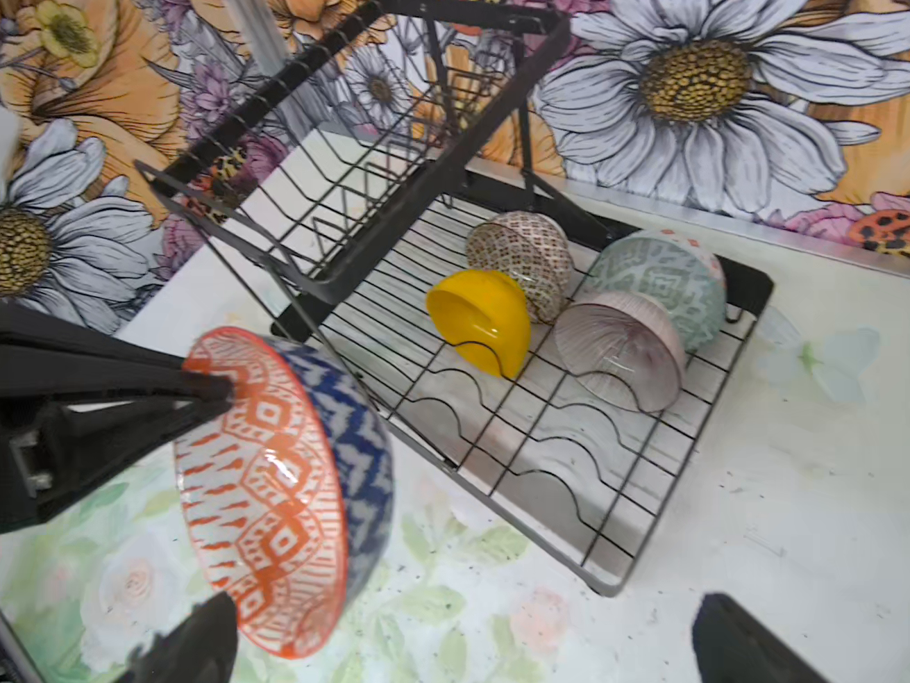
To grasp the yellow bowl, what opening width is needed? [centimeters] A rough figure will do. 9
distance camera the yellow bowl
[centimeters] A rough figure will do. 40
